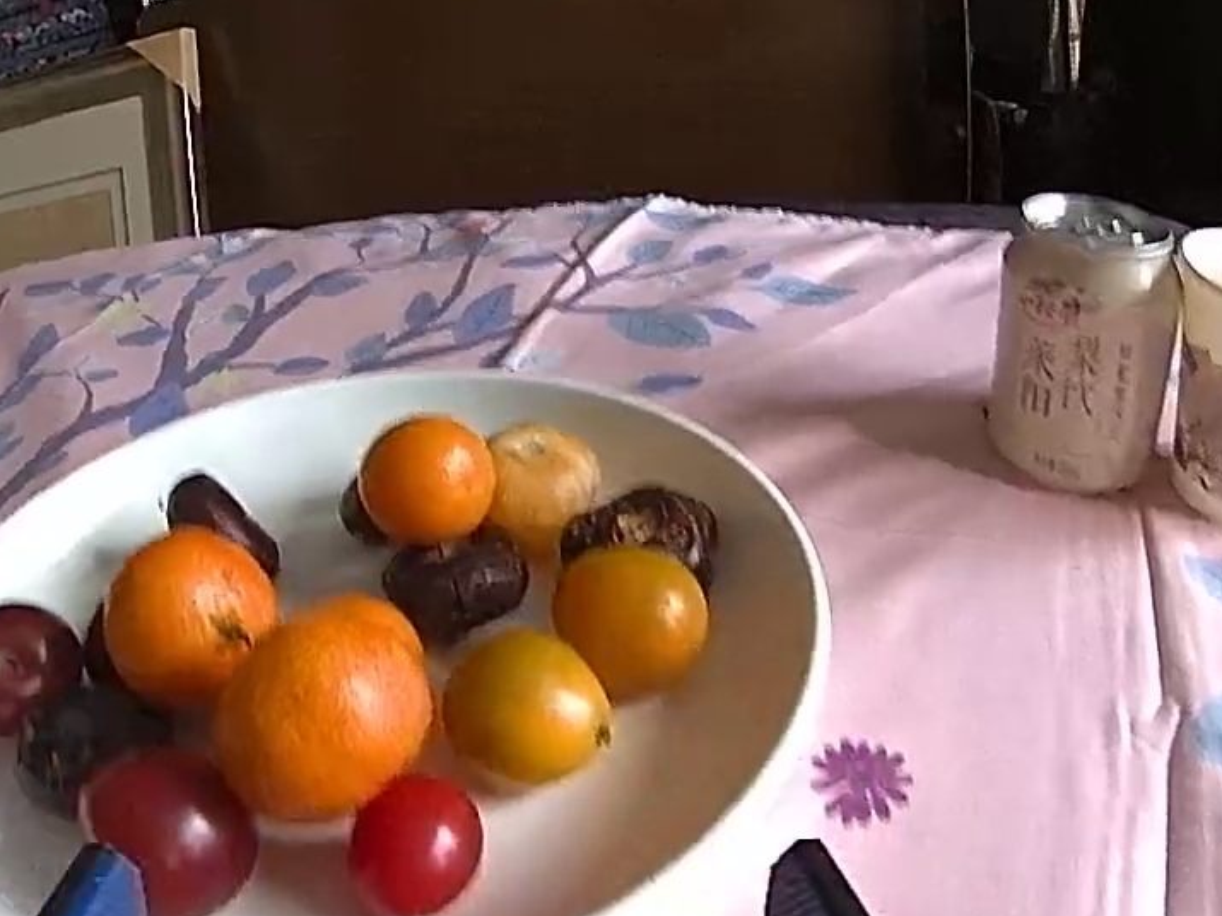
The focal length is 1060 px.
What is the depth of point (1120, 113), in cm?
81.5
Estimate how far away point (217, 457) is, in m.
0.361
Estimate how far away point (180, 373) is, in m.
0.484
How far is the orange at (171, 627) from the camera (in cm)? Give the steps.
Real span ≈ 4.3 cm
Edge pixels: (126, 683), (239, 546)
Span in pixels = sqrt((239 - 126)^2 + (683 - 546)^2) = 178 px
Depth = focal length * real span / span in pixels = 1060 * 4.3 / 178 = 25.6 cm
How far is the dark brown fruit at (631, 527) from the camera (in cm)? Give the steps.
Real span ≈ 4.1 cm
Edge pixels: (574, 518), (719, 543)
Span in pixels = sqrt((719 - 574)^2 + (543 - 518)^2) = 147 px
Depth = focal length * real span / span in pixels = 1060 * 4.1 / 147 = 29.6 cm
